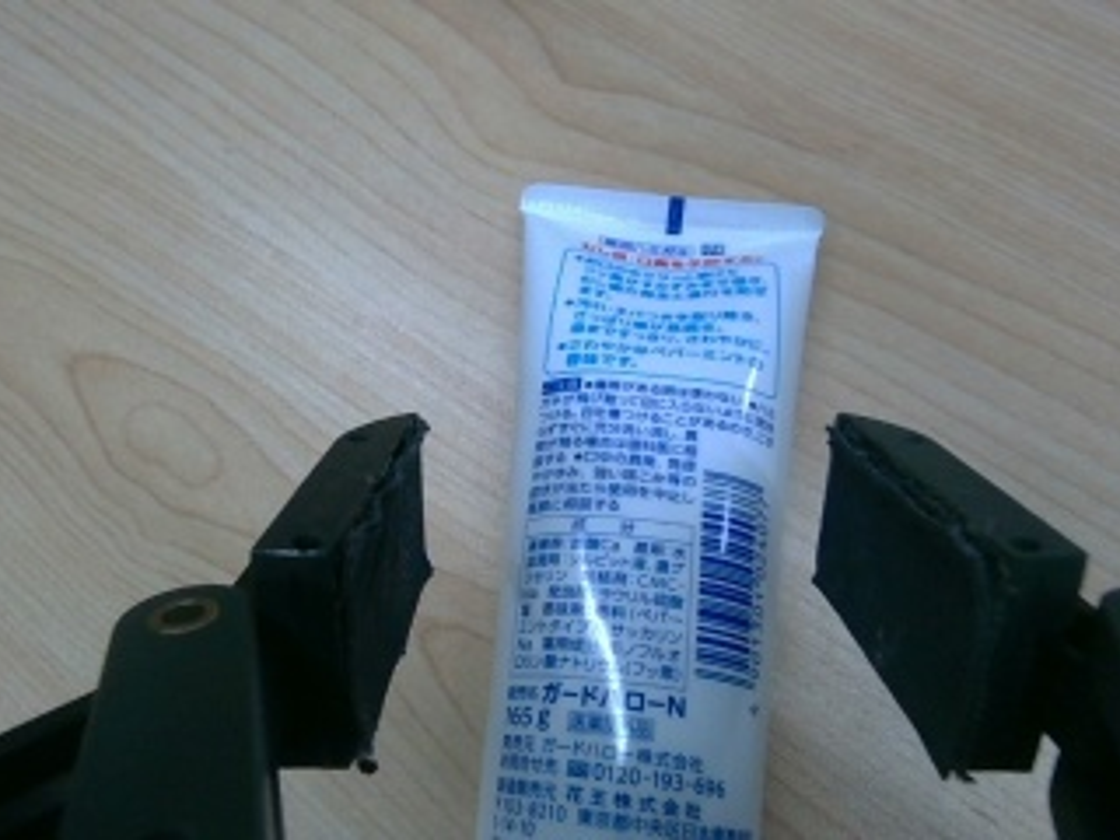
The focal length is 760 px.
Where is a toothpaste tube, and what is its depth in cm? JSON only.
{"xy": [666, 278], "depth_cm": 14.8}
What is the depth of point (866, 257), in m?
0.16
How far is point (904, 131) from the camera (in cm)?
16.8
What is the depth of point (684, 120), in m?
0.17
